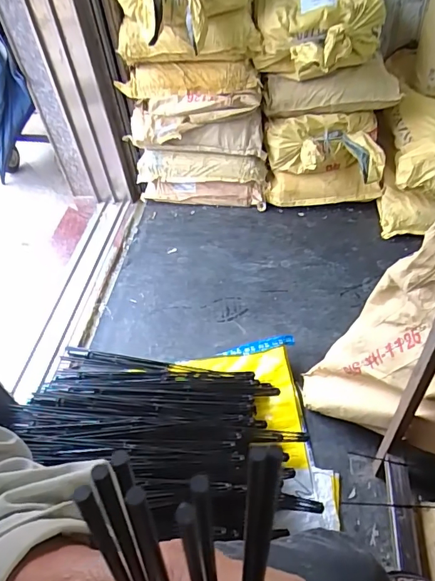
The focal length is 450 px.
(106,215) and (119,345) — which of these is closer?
(119,345)

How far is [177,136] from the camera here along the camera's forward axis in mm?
1565

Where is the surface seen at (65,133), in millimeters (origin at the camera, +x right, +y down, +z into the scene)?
(-589, -607, 1777)

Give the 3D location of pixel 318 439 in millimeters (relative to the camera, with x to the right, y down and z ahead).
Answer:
(253, 371, 1101)

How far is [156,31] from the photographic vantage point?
4.437ft

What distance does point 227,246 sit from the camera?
162.8cm

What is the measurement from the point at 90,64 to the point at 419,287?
1.470 metres

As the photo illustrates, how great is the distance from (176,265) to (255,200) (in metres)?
0.407

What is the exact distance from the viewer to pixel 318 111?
1.460 meters

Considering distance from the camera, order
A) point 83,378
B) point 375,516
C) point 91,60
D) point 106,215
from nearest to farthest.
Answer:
1. point 375,516
2. point 83,378
3. point 91,60
4. point 106,215

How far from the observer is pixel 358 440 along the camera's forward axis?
3.511 feet

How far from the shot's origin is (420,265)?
26.79 inches

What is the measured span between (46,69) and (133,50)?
12.97 inches

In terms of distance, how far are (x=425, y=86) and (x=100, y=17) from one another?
1.139m

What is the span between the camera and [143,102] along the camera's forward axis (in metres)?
1.563

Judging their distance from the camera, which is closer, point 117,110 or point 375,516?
point 375,516

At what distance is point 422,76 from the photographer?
60.75 inches

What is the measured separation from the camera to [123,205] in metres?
1.878

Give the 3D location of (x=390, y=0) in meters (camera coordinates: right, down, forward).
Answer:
(0.616, -1.029, 1.593)

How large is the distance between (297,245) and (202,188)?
440 mm

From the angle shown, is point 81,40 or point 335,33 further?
point 81,40

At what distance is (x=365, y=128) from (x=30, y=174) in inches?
66.22

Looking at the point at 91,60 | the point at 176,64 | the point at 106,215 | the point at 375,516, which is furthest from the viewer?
the point at 106,215
